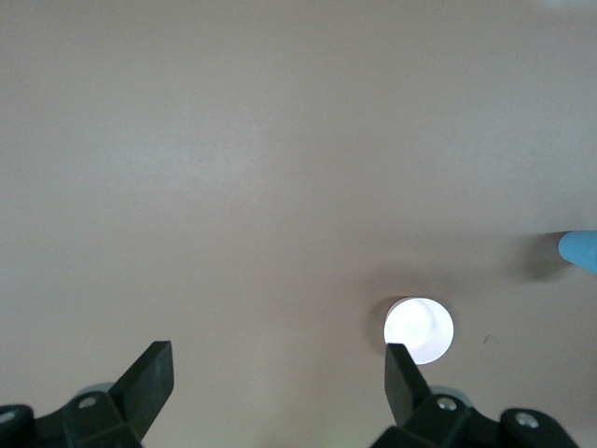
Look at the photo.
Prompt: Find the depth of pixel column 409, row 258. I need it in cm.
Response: 64.9 cm.

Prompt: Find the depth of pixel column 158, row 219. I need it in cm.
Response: 65.6 cm.

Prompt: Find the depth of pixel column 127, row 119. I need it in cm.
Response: 63.7 cm.

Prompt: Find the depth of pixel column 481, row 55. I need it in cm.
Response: 60.6 cm.

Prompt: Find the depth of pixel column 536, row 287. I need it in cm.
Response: 64.8 cm.

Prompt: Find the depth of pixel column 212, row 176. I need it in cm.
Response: 64.4 cm.

